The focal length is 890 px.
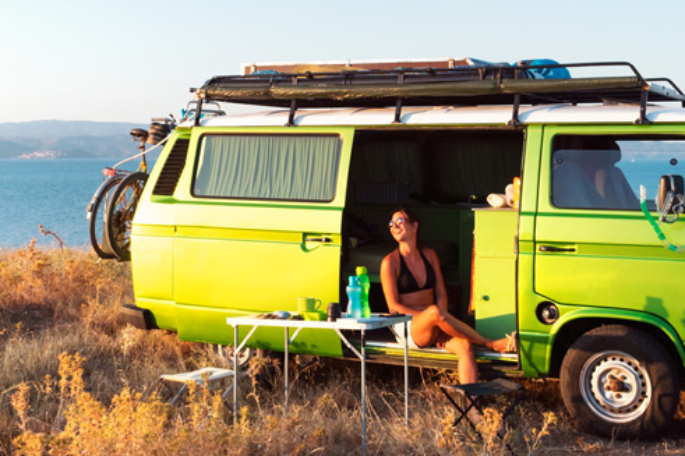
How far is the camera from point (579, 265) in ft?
21.4

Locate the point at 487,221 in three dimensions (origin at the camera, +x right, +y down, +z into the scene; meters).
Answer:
(1.12, -0.06, 6.92)

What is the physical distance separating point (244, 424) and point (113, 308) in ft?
17.8

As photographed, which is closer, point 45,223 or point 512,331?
point 512,331

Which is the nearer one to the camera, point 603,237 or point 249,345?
point 603,237

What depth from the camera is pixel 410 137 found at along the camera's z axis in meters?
9.33

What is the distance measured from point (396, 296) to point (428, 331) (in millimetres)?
402

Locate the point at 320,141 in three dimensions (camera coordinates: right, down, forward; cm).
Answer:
(-19, -74, 752)

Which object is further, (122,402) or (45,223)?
(45,223)

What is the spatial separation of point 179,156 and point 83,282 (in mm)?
4857

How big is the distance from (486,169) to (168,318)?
12.2ft

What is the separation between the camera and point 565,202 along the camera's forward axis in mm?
6649

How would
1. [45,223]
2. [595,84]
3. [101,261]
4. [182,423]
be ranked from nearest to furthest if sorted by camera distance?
[182,423], [595,84], [101,261], [45,223]

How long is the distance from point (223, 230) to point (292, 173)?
772 millimetres

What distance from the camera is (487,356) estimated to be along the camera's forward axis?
6.94m

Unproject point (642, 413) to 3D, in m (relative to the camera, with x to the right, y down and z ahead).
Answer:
(2.13, 1.30, 6.51)

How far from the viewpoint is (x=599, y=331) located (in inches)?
258

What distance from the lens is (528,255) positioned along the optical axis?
668 cm

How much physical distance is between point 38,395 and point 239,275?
6.22 ft

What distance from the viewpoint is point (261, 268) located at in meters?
7.51

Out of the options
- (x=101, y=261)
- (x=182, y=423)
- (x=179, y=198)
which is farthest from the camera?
(x=101, y=261)

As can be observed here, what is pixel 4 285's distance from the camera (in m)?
12.0

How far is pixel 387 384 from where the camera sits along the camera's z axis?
820cm
